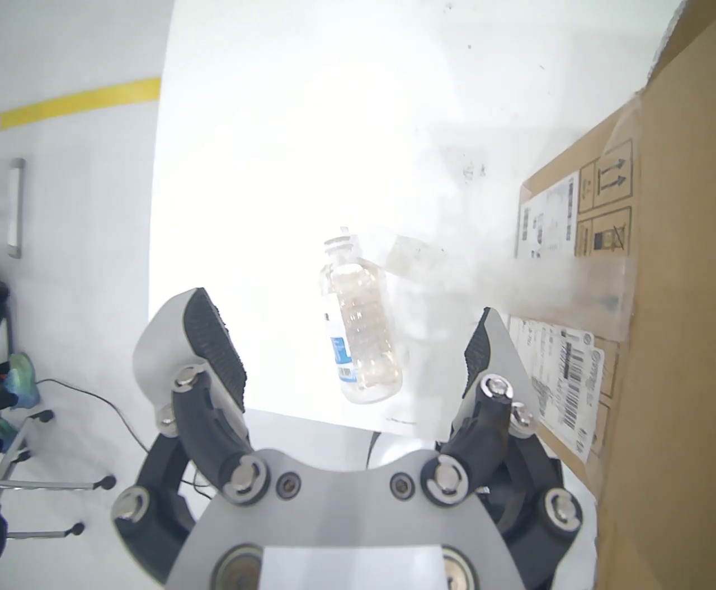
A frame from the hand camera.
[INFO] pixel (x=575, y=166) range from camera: 18 cm.
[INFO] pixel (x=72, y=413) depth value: 113 cm.
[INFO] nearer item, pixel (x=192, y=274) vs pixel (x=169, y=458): Pixel (x=169, y=458).
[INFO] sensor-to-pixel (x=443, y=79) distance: 28 cm.
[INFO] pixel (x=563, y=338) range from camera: 19 cm.
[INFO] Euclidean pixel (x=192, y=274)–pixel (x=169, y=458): 33 cm.
